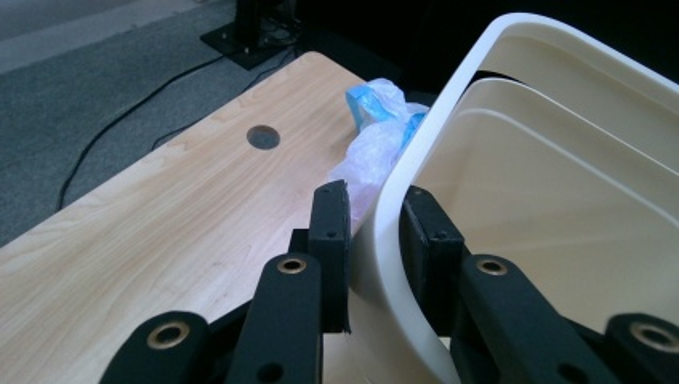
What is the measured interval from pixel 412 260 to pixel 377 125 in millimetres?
352

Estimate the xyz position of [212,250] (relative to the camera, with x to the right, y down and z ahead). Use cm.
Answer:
(-14.8, 6.8, 40.5)

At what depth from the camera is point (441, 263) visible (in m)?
0.077

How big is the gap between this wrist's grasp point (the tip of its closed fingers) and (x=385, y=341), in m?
0.043

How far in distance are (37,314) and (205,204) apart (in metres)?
0.190

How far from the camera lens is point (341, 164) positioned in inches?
15.92

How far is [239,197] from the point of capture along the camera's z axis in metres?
0.453

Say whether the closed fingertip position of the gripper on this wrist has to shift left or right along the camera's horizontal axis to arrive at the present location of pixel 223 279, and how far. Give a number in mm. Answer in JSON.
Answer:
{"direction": "left", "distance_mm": 140}

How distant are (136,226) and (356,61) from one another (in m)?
1.350

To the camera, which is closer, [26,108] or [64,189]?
[64,189]

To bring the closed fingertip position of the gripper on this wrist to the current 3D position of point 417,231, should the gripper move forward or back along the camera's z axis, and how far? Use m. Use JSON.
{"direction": "back", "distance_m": 0.032}

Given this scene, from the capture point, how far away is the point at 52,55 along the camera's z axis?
4.416 ft

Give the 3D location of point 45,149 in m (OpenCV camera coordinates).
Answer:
(-0.955, -0.139, 1.121)

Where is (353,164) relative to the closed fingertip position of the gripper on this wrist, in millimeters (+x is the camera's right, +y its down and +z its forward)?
(6, -39, 280)

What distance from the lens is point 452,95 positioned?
0.133 meters

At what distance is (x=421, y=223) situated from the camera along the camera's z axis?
8.3 cm

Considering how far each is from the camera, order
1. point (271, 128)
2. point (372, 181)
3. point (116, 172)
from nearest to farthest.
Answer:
point (372, 181) → point (271, 128) → point (116, 172)

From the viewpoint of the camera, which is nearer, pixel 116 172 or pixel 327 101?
pixel 327 101

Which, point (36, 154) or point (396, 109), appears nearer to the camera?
point (396, 109)

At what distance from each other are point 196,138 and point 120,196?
0.126m

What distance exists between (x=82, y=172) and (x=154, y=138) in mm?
249

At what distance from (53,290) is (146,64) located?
1371 millimetres

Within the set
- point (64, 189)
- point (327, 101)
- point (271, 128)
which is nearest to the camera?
point (271, 128)

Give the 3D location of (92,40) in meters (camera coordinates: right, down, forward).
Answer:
(-1.035, -0.635, 1.442)

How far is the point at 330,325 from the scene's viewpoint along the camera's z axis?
0.255ft

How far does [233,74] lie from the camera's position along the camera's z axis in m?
1.533

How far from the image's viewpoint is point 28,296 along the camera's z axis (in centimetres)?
33.3
